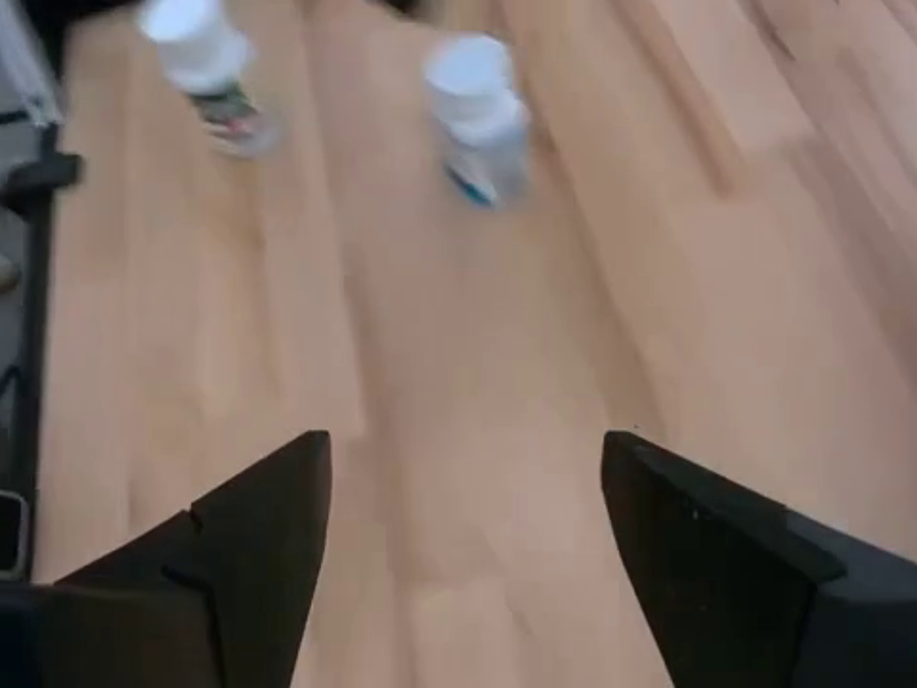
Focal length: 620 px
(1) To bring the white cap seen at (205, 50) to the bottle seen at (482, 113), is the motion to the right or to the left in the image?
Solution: Right.
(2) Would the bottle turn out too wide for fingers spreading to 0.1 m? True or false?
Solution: False.
